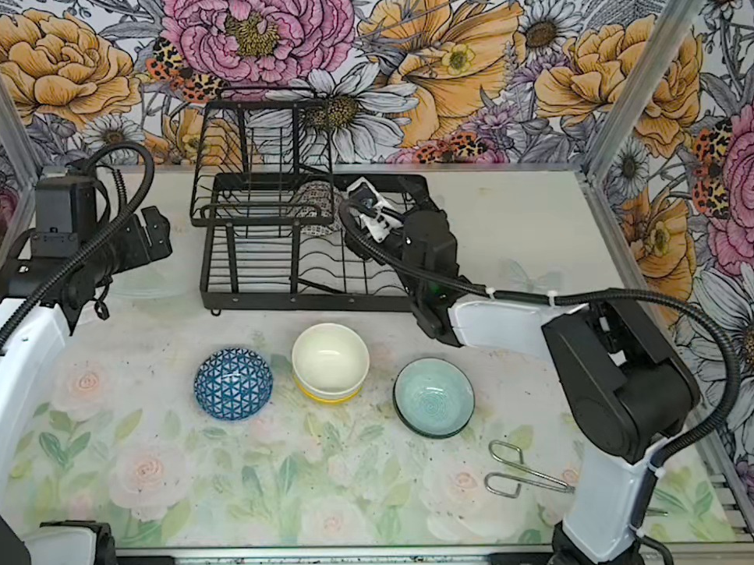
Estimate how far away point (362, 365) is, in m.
0.875
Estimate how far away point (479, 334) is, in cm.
68.8
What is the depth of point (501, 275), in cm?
107.5
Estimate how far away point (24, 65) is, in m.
1.089
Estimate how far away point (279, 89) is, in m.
1.130
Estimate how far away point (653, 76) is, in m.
1.074
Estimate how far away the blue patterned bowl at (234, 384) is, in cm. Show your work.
True size ~ 11.2 cm
Endpoints: (217, 418), (251, 350)
Apparent size = sqrt((251 - 217)**2 + (418 - 350)**2) = 76 px
Focal length ~ 590 px
Distance = focal length * true size / apparent size = 590 * 11.2 / 76 = 86.9 cm
